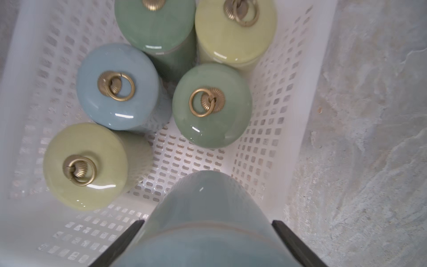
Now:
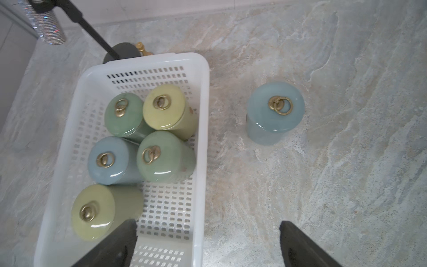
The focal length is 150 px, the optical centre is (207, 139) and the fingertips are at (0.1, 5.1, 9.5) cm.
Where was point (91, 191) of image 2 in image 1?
[83, 135]
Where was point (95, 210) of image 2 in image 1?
[95, 169]
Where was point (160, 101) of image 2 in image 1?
[240, 6]
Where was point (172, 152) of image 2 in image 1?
[241, 110]
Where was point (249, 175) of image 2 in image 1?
[296, 160]
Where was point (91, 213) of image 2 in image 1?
[87, 171]
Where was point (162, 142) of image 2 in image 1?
[228, 87]
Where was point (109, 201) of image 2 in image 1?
[119, 157]
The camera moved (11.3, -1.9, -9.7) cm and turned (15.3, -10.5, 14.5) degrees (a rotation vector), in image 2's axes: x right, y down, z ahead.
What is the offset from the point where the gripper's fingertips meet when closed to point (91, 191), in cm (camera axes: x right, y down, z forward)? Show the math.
In image 1: (83, 135)
Lens distortion: small
With the camera's turn undone = (83, 135) rotated by (-15.3, 10.5, -14.5) degrees = (126, 200)
Shift in x = 126 - 91 = 35 px
Pixels from centre = 126 - 207 = -81 px
Depth = (focal length * move right - pixels from centre * move ahead) / shift = (150 * 11.3 - (-81) * (-9.7)) / 35 = (1695 - 785.7) / 35 = 909.3 / 35 = 26.0 cm
Right of the camera ~ -20.2 cm
Down from the camera ~ 8.4 cm
From the fingertips = (right, down, depth) - fingertips = (-20.2, 8.4, 26.0) - (0.1, 5.1, 9.5) = (-20.3, 3.3, 16.5) cm
If I closed now, would that point be between the fingertips? no
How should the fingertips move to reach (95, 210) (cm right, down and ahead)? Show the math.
In image 1: (95, 169)
Lens distortion: small
With the camera's turn undone = (95, 169) rotated by (-15.3, 10.5, -14.5) degrees = (139, 233)
Shift in x = 139 - 95 = 44 px
Pixels from centre = 139 - 207 = -68 px
Depth = (focal length * move right - pixels from centre * move ahead) / shift = (150 * 11.3 - (-68) * (-9.7)) / 44 = (1695 - 659.6) / 44 = 1035.4 / 44 = 23.5 cm
Right of the camera ~ -17.5 cm
Down from the camera ~ 10.4 cm
From the fingertips = (right, down, depth) - fingertips = (-17.5, 10.4, 23.5) - (0.1, 5.1, 9.5) = (-17.6, 5.3, 14.0) cm
If I closed now, would that point be between the fingertips? no
